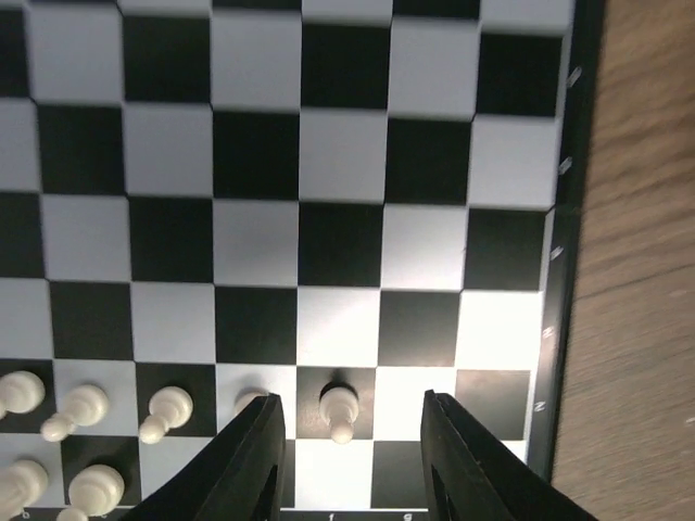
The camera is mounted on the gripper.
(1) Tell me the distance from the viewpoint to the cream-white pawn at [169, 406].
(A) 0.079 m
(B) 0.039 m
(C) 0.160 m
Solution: C
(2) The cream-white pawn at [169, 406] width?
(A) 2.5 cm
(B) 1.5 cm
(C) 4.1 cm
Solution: B
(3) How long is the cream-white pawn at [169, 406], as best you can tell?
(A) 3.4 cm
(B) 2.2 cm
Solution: B
